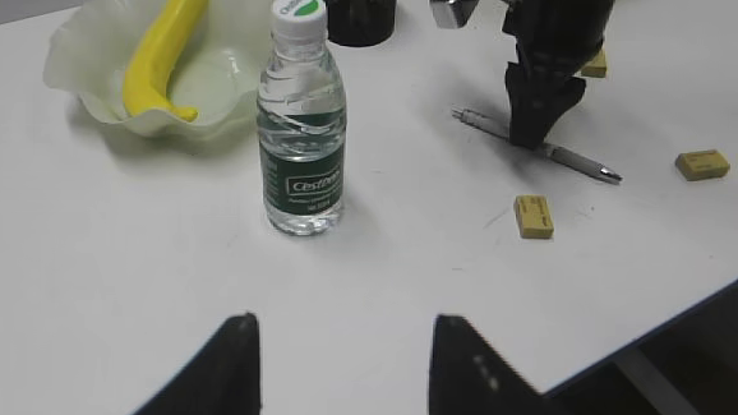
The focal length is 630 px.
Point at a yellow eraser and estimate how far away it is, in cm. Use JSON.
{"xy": [535, 221], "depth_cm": 45.7}
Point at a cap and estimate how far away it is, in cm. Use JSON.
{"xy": [299, 13], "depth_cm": 34.8}
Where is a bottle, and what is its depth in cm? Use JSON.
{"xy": [301, 100], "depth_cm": 37.0}
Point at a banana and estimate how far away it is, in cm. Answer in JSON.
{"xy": [160, 47], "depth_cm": 55.7}
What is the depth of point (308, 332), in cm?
40.4
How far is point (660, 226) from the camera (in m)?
0.467
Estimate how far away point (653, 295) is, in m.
0.426
